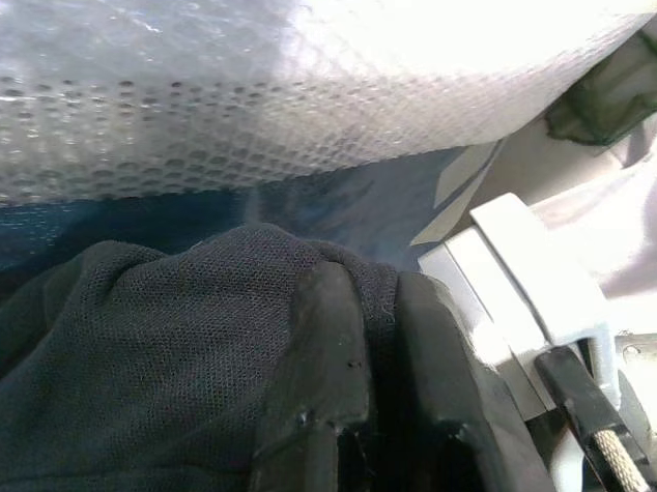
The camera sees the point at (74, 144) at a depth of 5.5 in.
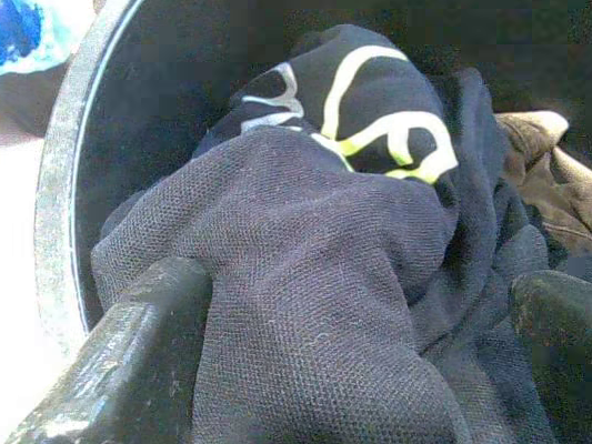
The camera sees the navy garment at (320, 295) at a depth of 3.7 in.
